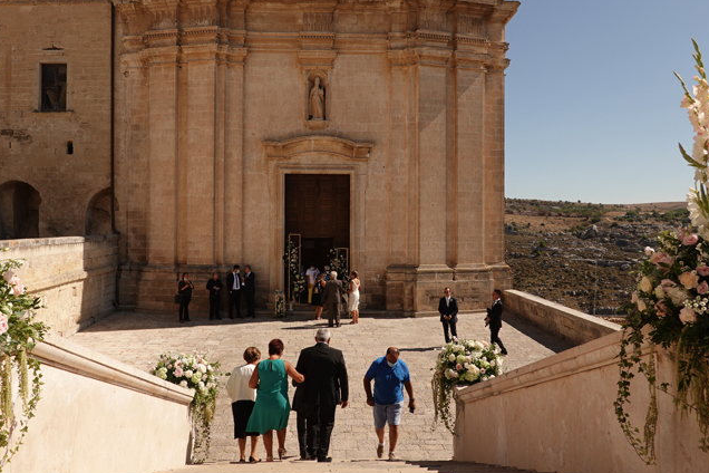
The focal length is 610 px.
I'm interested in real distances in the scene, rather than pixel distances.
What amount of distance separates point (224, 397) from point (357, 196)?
8.67m

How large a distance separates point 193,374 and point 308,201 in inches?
420

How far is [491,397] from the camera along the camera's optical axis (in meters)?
7.28

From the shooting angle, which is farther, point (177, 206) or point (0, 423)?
point (177, 206)

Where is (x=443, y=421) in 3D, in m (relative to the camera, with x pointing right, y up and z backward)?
(1.24, -2.59, -8.77)

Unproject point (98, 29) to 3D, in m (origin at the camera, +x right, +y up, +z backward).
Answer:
(-8.43, 6.81, -19.60)

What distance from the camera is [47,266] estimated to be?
13.4m

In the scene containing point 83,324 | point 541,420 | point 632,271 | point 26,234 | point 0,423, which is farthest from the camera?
point 26,234

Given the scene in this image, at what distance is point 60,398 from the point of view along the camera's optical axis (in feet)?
14.1

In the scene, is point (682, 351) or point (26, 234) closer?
point (682, 351)

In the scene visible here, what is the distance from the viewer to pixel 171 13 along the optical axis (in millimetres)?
17303

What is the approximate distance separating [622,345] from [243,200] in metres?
14.6

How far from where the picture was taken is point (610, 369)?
4553 mm

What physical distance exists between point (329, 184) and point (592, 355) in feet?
45.6

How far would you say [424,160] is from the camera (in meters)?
17.8

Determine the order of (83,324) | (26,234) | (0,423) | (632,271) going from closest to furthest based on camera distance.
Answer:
(0,423), (632,271), (83,324), (26,234)

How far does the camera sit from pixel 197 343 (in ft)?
44.8

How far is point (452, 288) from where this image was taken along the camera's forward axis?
17.9m

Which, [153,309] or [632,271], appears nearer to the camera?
[632,271]

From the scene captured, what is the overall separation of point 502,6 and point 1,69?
16372mm

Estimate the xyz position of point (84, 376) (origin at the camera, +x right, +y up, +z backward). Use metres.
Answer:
(-2.10, -1.08, -4.71)

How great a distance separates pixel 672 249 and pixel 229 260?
1481cm

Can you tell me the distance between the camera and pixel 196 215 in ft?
57.0
